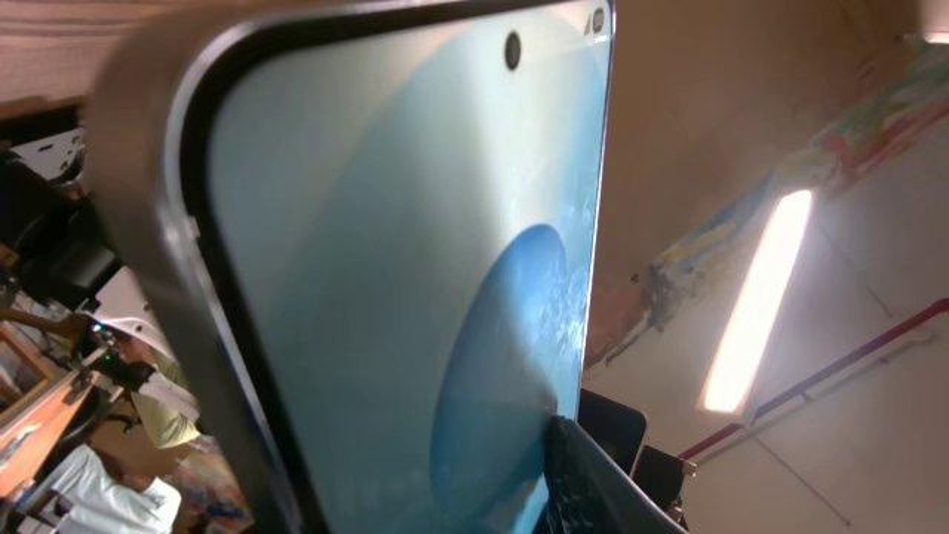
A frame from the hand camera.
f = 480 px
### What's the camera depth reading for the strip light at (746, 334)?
1.87 meters

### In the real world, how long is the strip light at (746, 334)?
0.96 meters

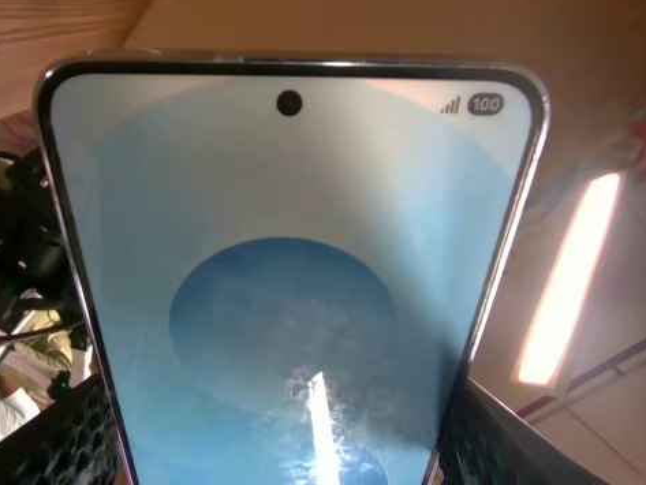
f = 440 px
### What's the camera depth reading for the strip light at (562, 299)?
1.82 meters

